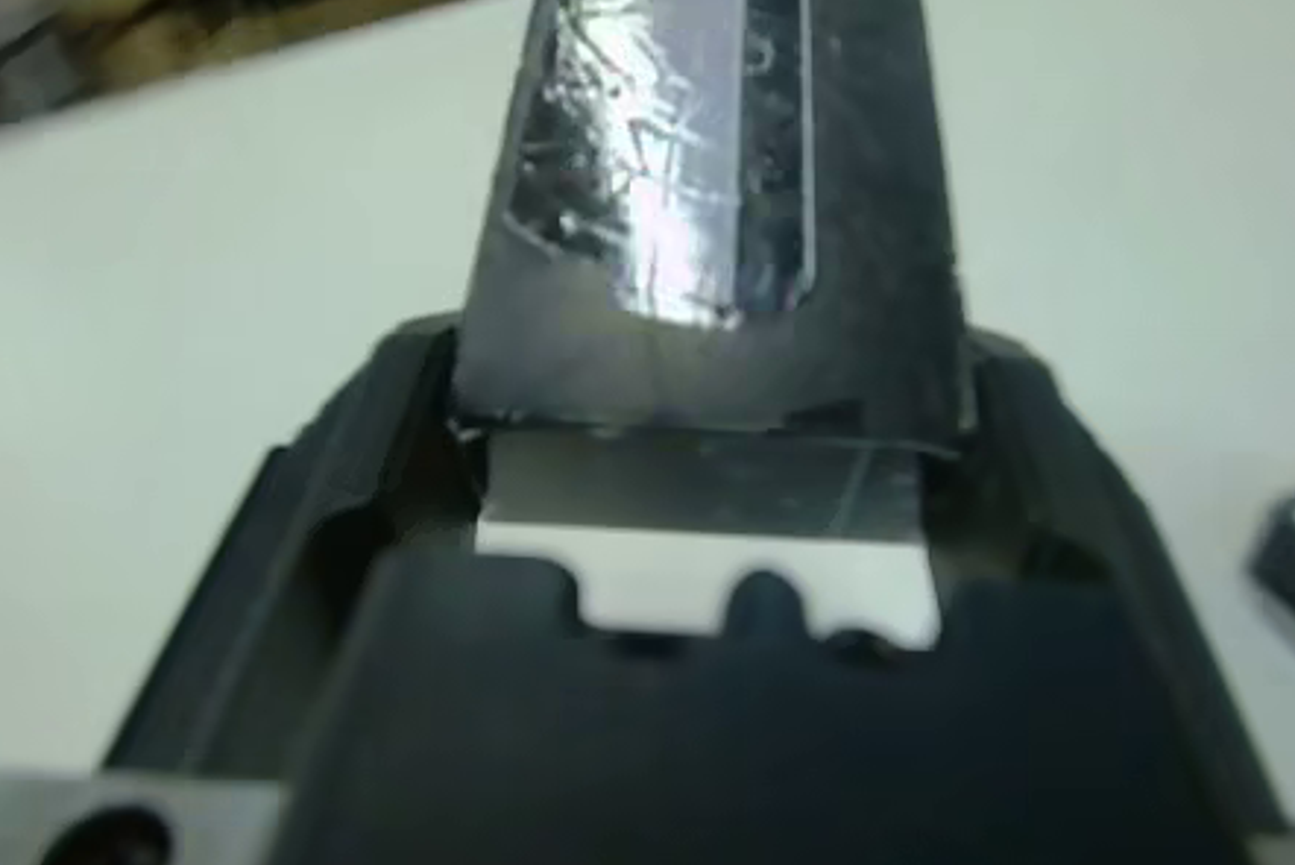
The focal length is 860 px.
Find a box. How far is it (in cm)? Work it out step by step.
Position in the image: (719, 241)
Endpoints: (499, 170), (944, 194)
Size in pixels = √((944 - 499)² + (194 - 170)²) = 446 px
True size ≈ 5.2 cm
Depth = focal length · true size / size in pixels = 860 · 5.2 / 446 = 10.0 cm
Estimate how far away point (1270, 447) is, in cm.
20.8
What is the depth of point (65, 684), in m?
0.223
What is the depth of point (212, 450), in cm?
27.8
